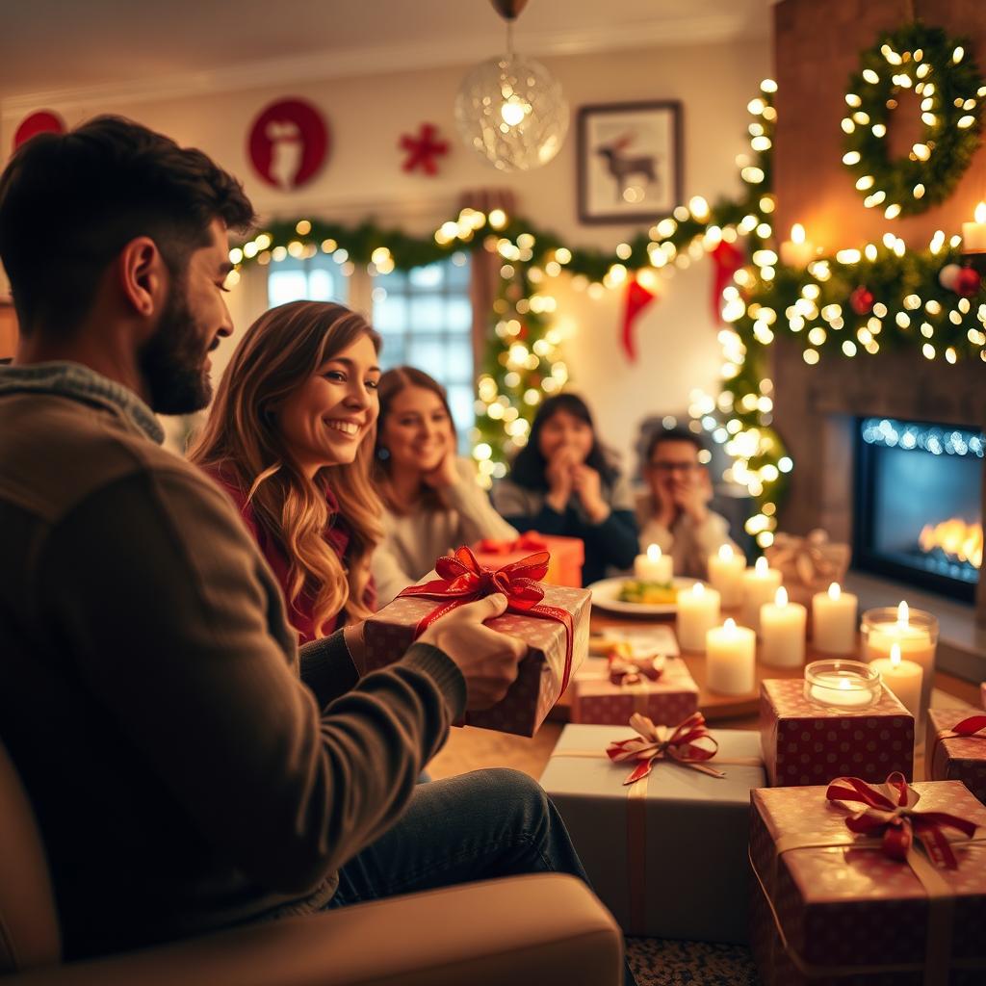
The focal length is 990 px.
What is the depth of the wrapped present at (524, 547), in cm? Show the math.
Endpoints: (473, 549), (583, 564)
True size ≈ 28.4 cm
Size in pixels = √((583 - 473)² + (564 - 549)²) = 111 px
Depth = focal length × true size / size in pixels = 990 × 28.4 / 111 = 253.3 cm
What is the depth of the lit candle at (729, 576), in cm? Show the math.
Endpoints: (727, 543), (726, 610)
True size ≈ 18.6 cm
Size in pixels = √((727 - 726)² + (610 - 543)²) = 67 px
Depth = focal length × true size / size in pixels = 990 × 18.6 / 67 = 274.8 cm
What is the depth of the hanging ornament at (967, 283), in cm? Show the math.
Endpoints: (967, 266), (967, 296)
True size ≈ 8.8 cm
Size in pixels = 296 - 266 = 30 px
Depth = focal length × true size / size in pixels = 990 × 8.8 / 30 = 290.4 cm
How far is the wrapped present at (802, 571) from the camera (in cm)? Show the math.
Endpoints: (765, 554), (850, 554)
True size ≈ 22.2 cm
Size in pixels = 850 - 765 = 85 px
Depth = focal length × true size / size in pixels = 990 × 22.2 / 85 = 258.6 cm
